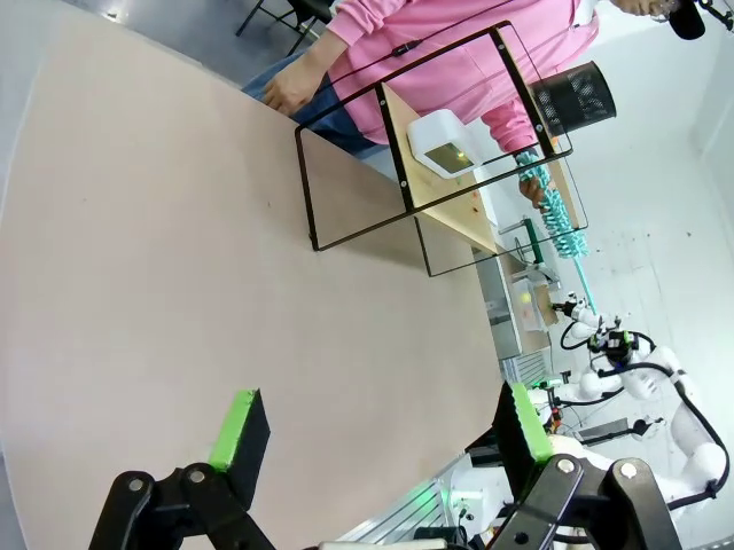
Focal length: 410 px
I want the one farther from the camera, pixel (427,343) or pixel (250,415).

pixel (427,343)

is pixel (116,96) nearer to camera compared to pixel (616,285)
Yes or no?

yes

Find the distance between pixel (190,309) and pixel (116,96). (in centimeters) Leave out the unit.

23.2

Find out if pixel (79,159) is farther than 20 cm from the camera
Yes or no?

yes

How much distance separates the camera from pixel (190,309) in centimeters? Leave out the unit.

35.1

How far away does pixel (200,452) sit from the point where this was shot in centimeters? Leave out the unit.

31.1

